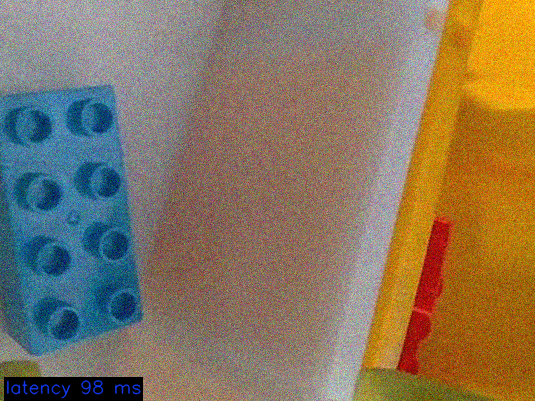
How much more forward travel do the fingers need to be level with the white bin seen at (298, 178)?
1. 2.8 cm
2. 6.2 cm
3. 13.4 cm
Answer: 2
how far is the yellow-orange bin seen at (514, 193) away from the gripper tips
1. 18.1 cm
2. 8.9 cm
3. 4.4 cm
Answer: 1
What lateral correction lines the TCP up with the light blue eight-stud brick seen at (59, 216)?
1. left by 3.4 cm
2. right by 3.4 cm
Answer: 1
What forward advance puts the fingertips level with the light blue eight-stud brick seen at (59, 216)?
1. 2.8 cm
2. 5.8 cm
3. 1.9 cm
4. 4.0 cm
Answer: 2
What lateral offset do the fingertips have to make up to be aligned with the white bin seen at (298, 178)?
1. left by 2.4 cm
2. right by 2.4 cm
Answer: 2
